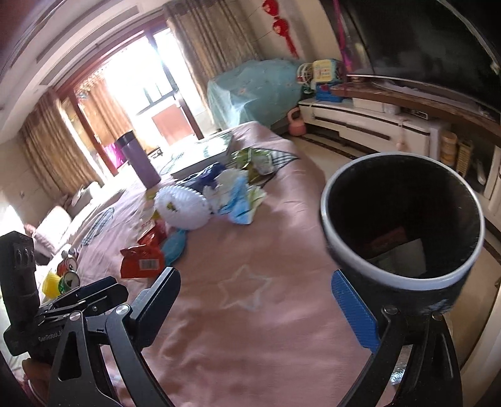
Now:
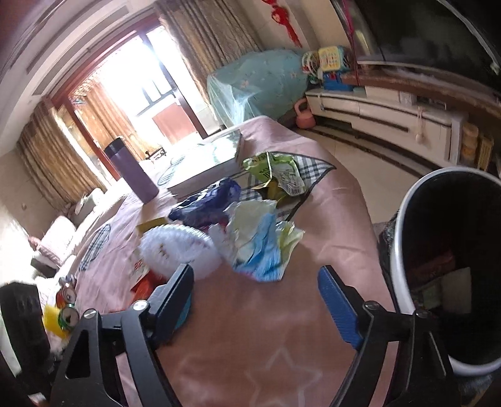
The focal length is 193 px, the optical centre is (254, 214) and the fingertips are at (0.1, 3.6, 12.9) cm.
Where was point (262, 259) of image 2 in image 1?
[236, 204]
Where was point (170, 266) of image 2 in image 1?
[175, 216]
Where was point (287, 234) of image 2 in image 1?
[254, 192]
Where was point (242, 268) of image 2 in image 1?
[223, 211]
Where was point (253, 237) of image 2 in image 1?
[231, 189]
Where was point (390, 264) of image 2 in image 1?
[321, 208]
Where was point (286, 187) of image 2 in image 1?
[260, 169]
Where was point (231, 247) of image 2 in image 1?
[218, 198]
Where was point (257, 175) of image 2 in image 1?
[241, 163]
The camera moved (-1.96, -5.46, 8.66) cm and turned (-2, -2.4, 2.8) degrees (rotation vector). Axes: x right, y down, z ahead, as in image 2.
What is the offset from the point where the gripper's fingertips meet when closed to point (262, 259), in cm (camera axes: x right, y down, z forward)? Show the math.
In image 1: (236, 204)
Lens distortion: small
Without the rotation = (236, 204) rotated by (2, 2.4, -2.8) degrees = (243, 198)
Disparity in y = 198 - 259 = -61 px
Pixels from centre = 198 - 214 = -16 px
Depth = (focal length * move down - pixels from centre * move ahead) / disparity = (193 * (-5.46) - (-16) * 8.66) / (-61) = (-1053.78 - (-138.56)) / (-61) = -915.22 / (-61) = 15.0 cm
Right of the camera = (x - centre x) * depth / focal length = (262 - 254) * 15.0 / 193 = 0.6 cm
Down from the camera = (y - centre y) * depth / focal length = (259 - 214) * 15.0 / 193 = 3.5 cm
Offset = (right, down, depth) - fingertips = (0.6, 3.5, 15.0) - (0.1, 3.6, 12.9) = (0.5, -0.1, 2.1) cm
Between the fingers? no
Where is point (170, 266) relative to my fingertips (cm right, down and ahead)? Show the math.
In image 1: (175, 216)
Lens distortion: too large to triangulate
Depth: about 16.1 cm
Right of the camera: about -7.7 cm
Down from the camera: about 4.7 cm
Offset = (right, down, depth) - fingertips = (-7.7, 4.7, 16.1) - (0.1, 3.6, 12.9) = (-7.8, 1.1, 3.2) cm
Between the fingers? no
